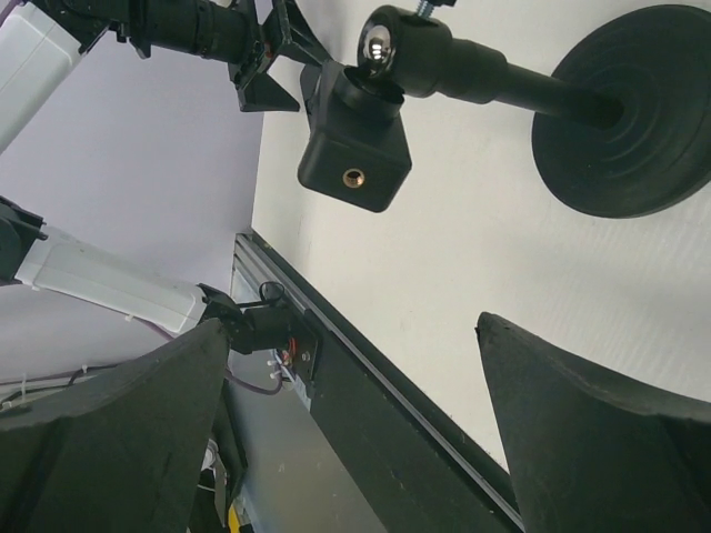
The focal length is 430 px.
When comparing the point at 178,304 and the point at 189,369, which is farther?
the point at 178,304

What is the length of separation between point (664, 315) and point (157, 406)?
24.9cm

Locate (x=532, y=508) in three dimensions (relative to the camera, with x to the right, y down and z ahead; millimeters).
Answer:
(43, 58, 105)

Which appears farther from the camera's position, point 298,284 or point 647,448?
point 298,284

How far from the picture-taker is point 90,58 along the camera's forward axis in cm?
65.9

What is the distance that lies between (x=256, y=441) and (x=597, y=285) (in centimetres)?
71.1

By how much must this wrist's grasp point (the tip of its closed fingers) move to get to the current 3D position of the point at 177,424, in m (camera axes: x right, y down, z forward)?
(-0.043, 0.020, -0.043)

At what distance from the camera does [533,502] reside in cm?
10.5

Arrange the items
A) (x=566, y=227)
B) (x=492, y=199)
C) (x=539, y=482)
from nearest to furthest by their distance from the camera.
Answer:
(x=539, y=482) < (x=566, y=227) < (x=492, y=199)

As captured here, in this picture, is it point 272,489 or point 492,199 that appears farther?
point 272,489

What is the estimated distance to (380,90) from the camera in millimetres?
161

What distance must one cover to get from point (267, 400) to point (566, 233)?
1.995 ft

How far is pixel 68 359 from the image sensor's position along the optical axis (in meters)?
0.818

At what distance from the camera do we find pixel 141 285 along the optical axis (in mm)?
505

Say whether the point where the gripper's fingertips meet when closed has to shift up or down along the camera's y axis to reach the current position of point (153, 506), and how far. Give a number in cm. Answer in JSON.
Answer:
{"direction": "down", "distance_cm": 3.4}

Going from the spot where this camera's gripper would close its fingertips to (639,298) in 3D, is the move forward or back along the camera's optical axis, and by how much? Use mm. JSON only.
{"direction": "forward", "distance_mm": 92}

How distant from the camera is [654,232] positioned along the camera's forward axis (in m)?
0.234

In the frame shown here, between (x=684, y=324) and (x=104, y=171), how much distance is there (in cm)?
80.6

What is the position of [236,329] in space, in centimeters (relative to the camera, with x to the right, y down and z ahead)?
(-16.0, 7.5, 57.5)

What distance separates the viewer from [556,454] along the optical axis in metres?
0.092

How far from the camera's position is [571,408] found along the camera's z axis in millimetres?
85

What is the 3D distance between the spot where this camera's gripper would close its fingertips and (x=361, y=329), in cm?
34.4

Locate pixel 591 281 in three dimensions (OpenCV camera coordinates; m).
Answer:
(0.144, 0.006, 0.265)

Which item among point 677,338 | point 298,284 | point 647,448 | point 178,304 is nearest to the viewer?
point 647,448

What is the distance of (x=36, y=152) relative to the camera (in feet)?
2.203

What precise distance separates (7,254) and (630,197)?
52.2cm

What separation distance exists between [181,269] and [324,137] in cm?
79.4
